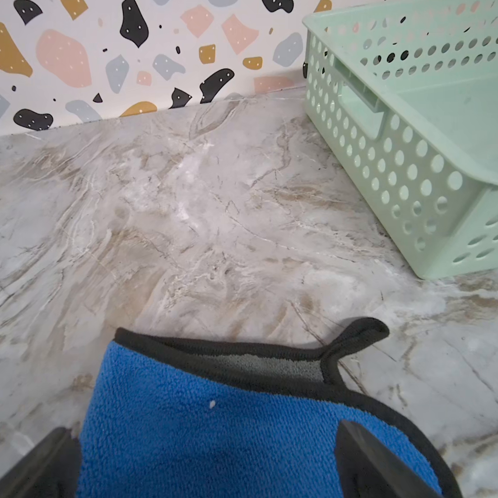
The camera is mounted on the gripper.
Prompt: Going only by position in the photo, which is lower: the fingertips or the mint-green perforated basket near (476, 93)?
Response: The fingertips.

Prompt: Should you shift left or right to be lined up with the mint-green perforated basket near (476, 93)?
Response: Right.

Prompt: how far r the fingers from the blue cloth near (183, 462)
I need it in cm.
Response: About 4.3 cm.

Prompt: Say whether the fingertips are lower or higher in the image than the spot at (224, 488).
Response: Higher.

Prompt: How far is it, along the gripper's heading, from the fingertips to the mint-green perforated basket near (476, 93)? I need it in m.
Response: About 0.299 m.

